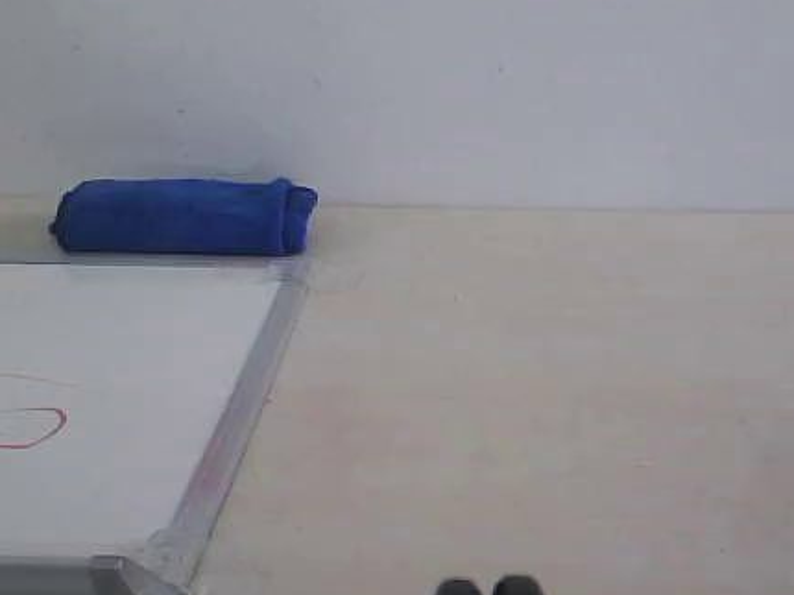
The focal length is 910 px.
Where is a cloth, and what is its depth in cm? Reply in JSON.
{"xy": [187, 215], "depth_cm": 57.8}
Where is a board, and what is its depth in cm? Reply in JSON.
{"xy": [76, 420], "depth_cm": 44.1}
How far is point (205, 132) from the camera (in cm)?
63.7
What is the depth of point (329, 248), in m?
0.608
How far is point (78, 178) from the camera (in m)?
0.660
